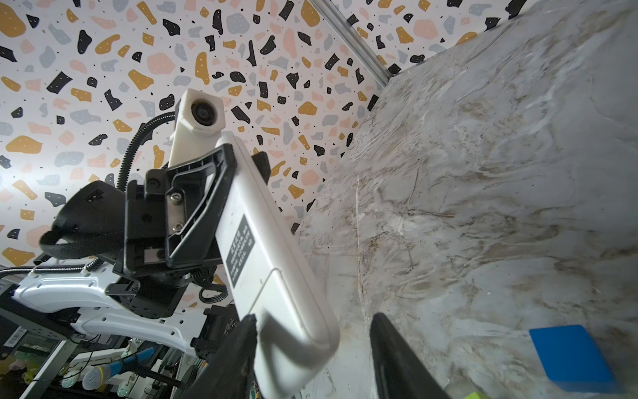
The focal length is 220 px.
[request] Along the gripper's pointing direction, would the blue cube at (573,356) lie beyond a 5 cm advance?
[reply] no
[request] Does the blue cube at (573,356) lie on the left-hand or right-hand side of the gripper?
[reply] right
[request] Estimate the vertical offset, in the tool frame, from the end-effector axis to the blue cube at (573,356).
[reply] down by 6.6 cm
